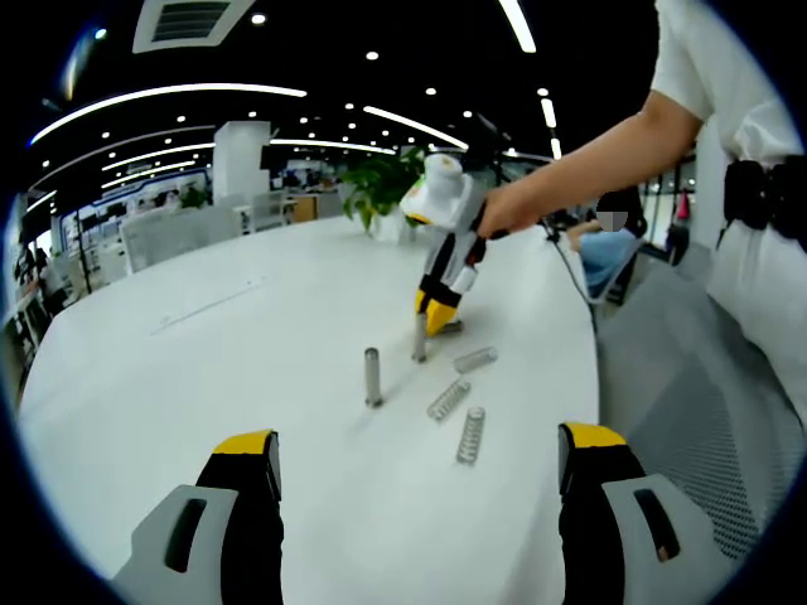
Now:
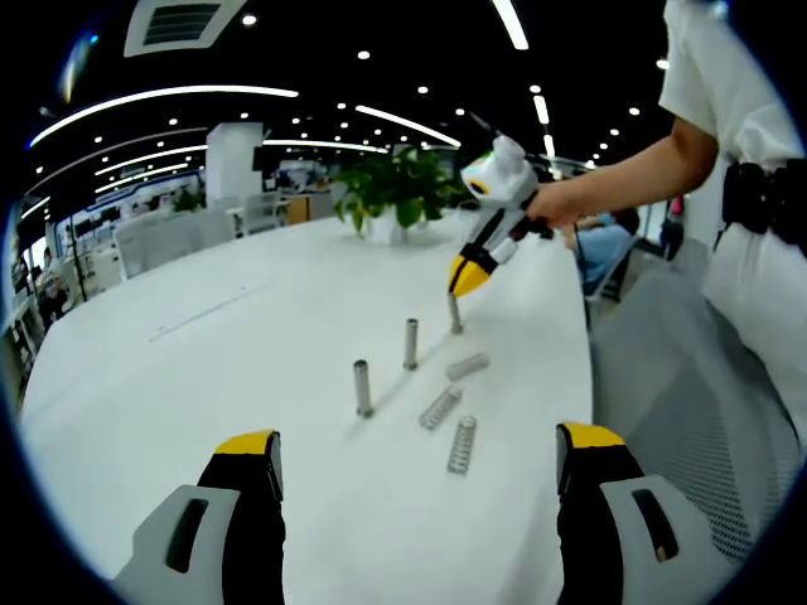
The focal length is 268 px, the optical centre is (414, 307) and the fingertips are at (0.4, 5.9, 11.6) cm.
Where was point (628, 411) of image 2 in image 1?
[633, 408]
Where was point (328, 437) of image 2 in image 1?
[334, 429]
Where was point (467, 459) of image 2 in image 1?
[476, 449]
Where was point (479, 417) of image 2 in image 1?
[488, 409]
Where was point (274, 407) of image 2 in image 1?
[279, 400]
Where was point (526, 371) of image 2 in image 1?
[533, 366]
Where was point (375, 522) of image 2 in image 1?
[380, 513]
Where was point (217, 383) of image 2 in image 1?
[221, 377]
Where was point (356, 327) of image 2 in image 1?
[364, 320]
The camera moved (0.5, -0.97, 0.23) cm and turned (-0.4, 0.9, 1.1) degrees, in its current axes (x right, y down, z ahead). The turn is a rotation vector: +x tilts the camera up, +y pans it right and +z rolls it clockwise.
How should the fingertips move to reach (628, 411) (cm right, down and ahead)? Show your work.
In image 1: (633, 408)
Lens distortion: too large to triangulate
Estimated depth ~ 19.9 cm
Right of the camera ~ 22.6 cm
Down from the camera ~ 11.0 cm
From the fingertips = (right, down, depth) - fingertips = (22.6, 11.0, 19.9) - (0.4, 5.9, 11.6) = (22.2, 5.1, 8.3) cm
Would the fingertips close on that exact spot? no
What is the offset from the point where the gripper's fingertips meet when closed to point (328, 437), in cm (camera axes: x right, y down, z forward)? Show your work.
In image 1: (334, 429)
Lens distortion: too large to triangulate
Estimated depth ~ 19.9 cm
Right of the camera ~ -7.3 cm
Down from the camera ~ 11.0 cm
From the fingertips = (right, down, depth) - fingertips = (-7.3, 11.0, 19.9) - (0.4, 5.9, 11.6) = (-7.7, 5.1, 8.3) cm
Would the fingertips close on that exact spot? no
